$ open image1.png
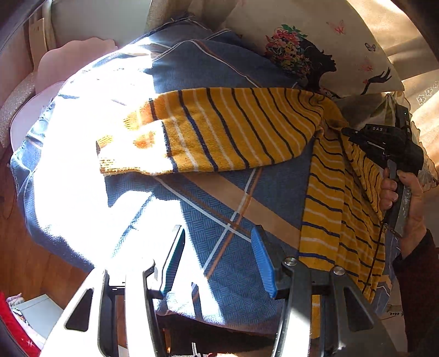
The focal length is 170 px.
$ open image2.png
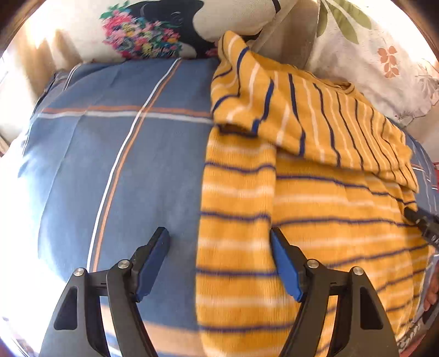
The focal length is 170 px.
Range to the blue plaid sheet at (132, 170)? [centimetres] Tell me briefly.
Maybe 14.2 cm.
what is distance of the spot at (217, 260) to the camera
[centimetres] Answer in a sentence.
It's roughly 10.7 cm from the lens.
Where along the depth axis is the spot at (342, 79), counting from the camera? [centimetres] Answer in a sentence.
The camera is 24.5 cm from the spot at (342, 79).
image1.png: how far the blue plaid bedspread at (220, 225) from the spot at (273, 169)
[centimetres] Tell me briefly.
Roughly 10.7 cm.
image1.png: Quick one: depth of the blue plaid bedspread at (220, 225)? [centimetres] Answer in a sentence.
It's roughly 17.2 cm from the lens.
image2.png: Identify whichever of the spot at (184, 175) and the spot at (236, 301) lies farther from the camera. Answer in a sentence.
I think the spot at (184, 175).
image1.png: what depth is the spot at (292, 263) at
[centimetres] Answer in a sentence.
I'd estimate 7.2 cm.
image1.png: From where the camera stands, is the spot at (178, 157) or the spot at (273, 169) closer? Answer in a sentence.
That's the spot at (178, 157).
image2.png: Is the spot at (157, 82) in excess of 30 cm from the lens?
No
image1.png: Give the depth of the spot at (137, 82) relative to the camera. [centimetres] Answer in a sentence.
I'd estimate 18.7 cm.
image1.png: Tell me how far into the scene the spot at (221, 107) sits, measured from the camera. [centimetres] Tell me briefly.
21.5 cm or so.
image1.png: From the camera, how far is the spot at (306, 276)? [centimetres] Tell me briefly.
Depth: 6.3 cm.
